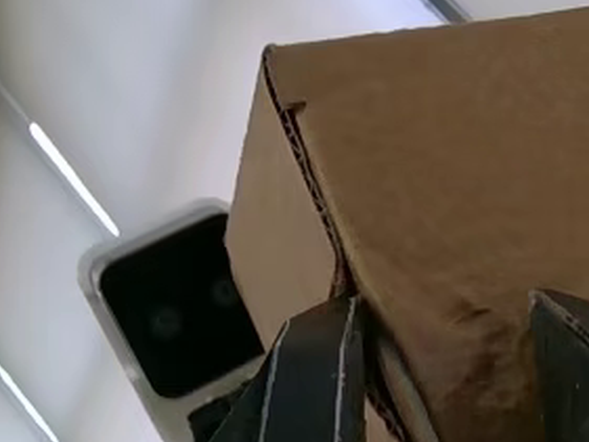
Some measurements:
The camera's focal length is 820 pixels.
Which of pixel (577,302) and pixel (179,438) is at the front, depth-wise?
pixel (577,302)

How far is pixel (466,105) from me, looking through this camera? [cm] No need to be exact. Write numbers in words.
twelve centimetres

Need depth of pixel (403,350) from the camera. [cm] No need to be exact. Write numbers in words.
nine centimetres

Which is farther away in this picture, pixel (151,355) or pixel (520,124)?
pixel (151,355)

Estimate depth: pixel (585,246). [cm] No need to be exact. Write numbers in words.
eleven centimetres

